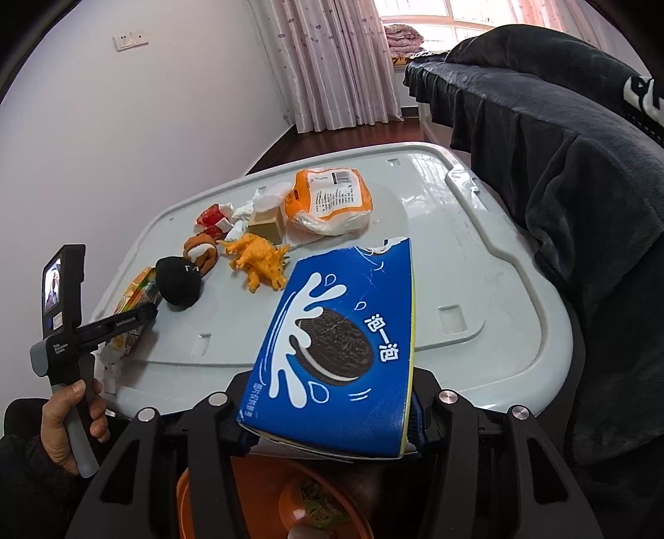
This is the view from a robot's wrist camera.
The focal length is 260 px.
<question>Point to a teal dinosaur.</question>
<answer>This image doesn't seem to have a teal dinosaur in it.</answer>
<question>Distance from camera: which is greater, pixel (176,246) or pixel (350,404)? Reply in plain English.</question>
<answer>Probably pixel (176,246).</answer>
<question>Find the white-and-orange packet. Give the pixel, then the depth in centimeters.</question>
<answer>(332,199), 27.4 cm</answer>
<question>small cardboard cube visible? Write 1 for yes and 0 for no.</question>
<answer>1</answer>
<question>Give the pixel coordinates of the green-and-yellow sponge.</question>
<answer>No green-and-yellow sponge in view, so I can't say.</answer>
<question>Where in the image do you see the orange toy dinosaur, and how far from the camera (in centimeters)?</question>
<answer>(257,261), 24.4 cm</answer>
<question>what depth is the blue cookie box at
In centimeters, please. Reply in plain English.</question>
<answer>Close to 8.3 cm.</answer>
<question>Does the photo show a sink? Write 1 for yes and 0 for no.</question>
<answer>0</answer>
